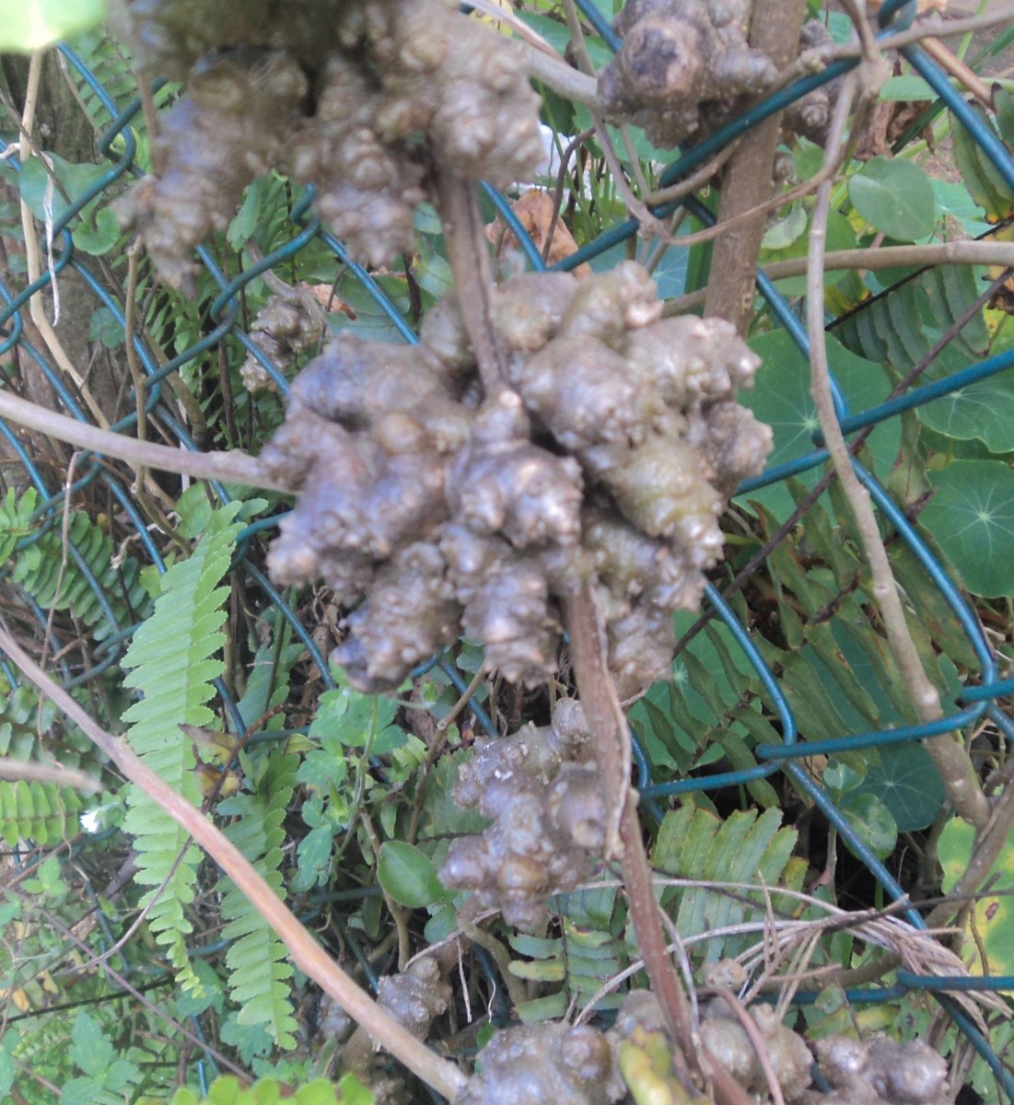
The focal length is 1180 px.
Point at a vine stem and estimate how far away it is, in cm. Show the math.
Pixel: (862, 509)
Edge pixels: (845, 84), (967, 819)
Size in the image = √((967 − 845)² + (819 − 84)²) = 745 px
Physical size ≈ 20.2 cm
Distance = focal length × physical size / size in the image = 1180 × 20.2 / 745 = 32.0 cm
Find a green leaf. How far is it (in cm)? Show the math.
Pixel: (799, 411)
Edge pixels: (780, 330), (815, 480)
Size in the image = √((815 − 780)² + (480 − 330)²) = 154 px
Physical size ≈ 5.4 cm
Distance = focal length × physical size / size in the image = 1180 × 5.4 / 154 = 41.4 cm
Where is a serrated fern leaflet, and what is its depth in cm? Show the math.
Pixel: (160, 718)
Edge pixels: (180, 980), (220, 509)
Size in the image = √((220 − 180)² + (980 − 509)²) = 473 px
Physical size ≈ 16.6 cm
Distance = focal length × physical size / size in the image = 1180 × 16.6 / 473 = 41.4 cm
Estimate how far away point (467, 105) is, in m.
0.224
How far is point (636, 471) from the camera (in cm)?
22.9
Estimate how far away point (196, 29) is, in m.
0.220
